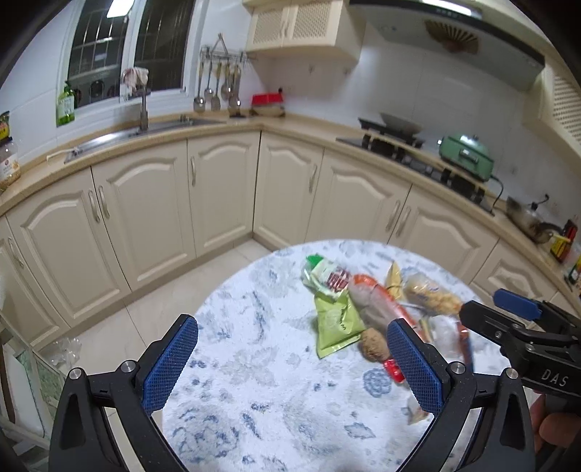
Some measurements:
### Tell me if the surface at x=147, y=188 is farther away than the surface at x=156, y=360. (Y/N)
Y

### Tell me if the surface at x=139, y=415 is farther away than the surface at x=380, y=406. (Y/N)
N

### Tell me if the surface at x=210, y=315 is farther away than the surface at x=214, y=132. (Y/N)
N

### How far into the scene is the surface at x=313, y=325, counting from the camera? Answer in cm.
~35.6cm

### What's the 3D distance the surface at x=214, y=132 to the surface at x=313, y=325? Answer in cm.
~102.0cm

